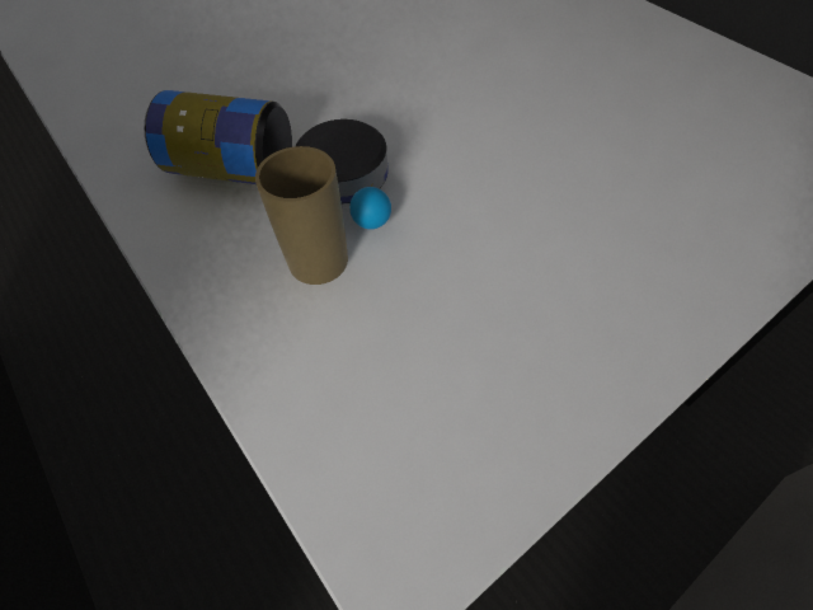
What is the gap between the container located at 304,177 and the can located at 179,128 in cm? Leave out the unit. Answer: 6.0
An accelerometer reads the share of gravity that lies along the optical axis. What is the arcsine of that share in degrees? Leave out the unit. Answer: 56
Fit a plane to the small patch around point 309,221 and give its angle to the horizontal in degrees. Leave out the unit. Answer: 89
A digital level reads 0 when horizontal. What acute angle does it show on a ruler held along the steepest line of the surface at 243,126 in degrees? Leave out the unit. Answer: 30
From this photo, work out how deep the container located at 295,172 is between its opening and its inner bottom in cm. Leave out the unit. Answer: 9.4
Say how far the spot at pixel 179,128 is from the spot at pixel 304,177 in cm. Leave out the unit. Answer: 13.6
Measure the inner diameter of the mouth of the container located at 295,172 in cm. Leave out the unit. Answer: 5.0
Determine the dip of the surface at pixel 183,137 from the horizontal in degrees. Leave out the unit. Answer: 54
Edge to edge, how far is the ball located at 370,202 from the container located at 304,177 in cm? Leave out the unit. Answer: 1.8
